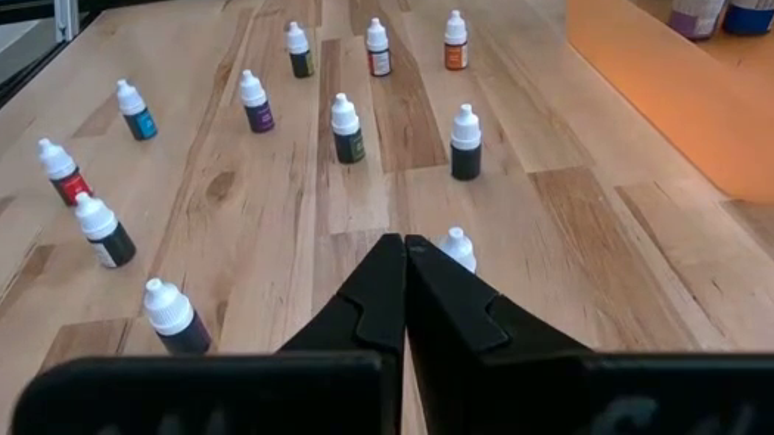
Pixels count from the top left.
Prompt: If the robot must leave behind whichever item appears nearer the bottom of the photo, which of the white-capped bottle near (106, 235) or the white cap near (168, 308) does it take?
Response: the white-capped bottle

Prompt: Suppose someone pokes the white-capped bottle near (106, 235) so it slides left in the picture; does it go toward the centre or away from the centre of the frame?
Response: away from the centre

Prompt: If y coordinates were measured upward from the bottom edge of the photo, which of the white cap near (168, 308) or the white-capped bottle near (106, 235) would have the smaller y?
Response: the white cap

